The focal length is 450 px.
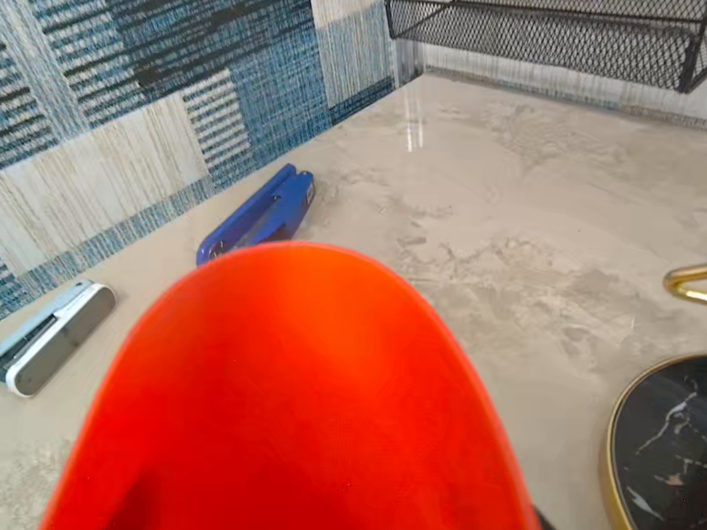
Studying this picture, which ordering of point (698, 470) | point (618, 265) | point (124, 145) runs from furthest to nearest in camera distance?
point (124, 145)
point (618, 265)
point (698, 470)

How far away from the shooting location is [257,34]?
0.55 meters

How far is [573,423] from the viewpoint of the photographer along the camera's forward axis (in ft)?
0.91

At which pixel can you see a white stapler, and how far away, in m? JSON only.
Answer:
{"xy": [52, 337], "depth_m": 0.347}

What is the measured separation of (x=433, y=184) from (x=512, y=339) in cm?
19.0

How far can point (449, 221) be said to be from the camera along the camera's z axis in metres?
0.42

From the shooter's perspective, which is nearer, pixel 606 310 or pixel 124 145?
pixel 606 310

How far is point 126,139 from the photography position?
495mm

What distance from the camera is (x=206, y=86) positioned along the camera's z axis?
1.744 feet

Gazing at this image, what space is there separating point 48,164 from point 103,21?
15.5cm

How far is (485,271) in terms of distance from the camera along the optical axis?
1.215 feet

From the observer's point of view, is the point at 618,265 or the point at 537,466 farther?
the point at 618,265

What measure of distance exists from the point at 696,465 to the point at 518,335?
0.11 m

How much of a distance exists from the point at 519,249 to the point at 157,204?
42.6 cm

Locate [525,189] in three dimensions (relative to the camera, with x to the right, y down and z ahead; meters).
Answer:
(0.157, -0.067, 0.438)

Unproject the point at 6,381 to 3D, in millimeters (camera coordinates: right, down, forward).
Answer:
(-269, 85, 324)

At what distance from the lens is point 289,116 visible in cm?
63.2

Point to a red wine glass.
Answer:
(295, 430)

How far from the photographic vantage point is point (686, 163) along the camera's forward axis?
0.43m
